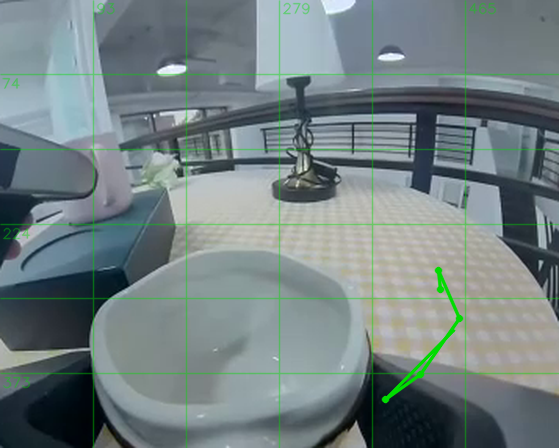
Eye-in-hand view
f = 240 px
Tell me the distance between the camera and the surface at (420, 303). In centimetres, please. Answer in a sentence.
The distance from the camera to the surface at (420, 303) is 18.0 centimeters.

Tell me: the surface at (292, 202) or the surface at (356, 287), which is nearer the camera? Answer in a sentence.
In the comparison between the surface at (292, 202) and the surface at (356, 287), the closer to the camera is the surface at (356, 287).

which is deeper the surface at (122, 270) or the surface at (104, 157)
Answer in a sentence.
Of the surface at (122, 270) and the surface at (104, 157), the one sitting further away is the surface at (104, 157).

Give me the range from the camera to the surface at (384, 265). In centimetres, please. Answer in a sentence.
The surface at (384, 265) appears at a camera distance of 23.2 centimeters.

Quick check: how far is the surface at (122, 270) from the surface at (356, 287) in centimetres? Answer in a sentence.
Measured point to point, the surface at (122, 270) and the surface at (356, 287) are 18.3 centimeters apart.

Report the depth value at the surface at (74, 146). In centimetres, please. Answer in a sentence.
From the lens, the surface at (74, 146) is about 16.6 centimeters away.

